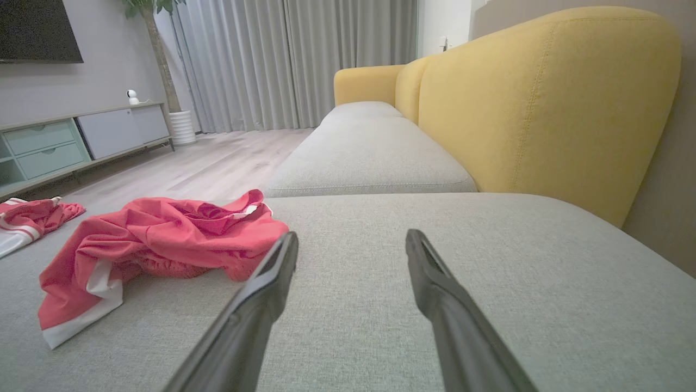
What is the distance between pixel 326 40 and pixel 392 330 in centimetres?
382.8

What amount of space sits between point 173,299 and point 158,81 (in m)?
3.766

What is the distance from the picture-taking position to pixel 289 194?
65.8 cm

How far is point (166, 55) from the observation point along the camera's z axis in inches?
118.81

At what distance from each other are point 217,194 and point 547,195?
160.0 centimetres

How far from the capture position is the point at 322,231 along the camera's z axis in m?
0.352

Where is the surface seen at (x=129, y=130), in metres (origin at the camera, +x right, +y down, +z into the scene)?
(-1.887, -0.748, 2.245)

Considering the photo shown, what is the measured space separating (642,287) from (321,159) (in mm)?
665

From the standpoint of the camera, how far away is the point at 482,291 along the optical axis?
248 mm

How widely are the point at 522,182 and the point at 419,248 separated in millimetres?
598

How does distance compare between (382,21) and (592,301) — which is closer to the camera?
(592,301)

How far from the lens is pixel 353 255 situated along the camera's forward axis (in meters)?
0.301

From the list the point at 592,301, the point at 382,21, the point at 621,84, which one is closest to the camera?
the point at 592,301

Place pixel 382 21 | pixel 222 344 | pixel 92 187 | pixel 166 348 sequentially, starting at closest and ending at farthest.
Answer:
pixel 222 344 < pixel 166 348 < pixel 92 187 < pixel 382 21

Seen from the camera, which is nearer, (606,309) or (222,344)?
(222,344)

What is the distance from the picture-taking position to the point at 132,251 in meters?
0.250

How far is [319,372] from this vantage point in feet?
0.631

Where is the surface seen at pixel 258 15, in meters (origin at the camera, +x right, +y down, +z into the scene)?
(-1.101, -2.456, 3.179)

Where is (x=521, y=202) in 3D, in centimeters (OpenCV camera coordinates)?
(28.5, -2.5, 43.7)

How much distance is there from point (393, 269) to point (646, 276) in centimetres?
26.4

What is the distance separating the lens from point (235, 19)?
3203 millimetres

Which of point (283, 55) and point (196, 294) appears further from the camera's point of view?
point (283, 55)

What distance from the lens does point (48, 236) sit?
1.332 feet
